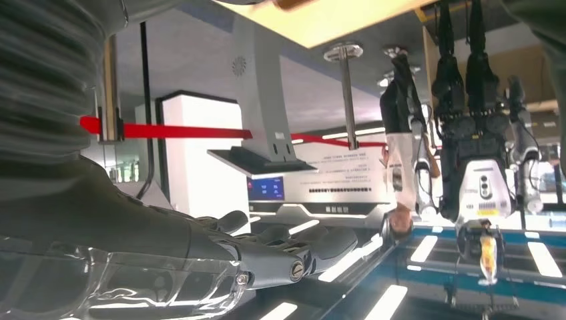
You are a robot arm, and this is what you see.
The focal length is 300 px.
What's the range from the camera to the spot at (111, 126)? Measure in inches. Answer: 31.8 in from the camera.
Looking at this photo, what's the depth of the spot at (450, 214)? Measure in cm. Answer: Depth: 152.9 cm.
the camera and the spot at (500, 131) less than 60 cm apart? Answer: No.
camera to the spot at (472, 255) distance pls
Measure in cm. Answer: 146.8 cm from the camera.
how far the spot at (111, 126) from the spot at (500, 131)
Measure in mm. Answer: The distance is about 1676 mm.
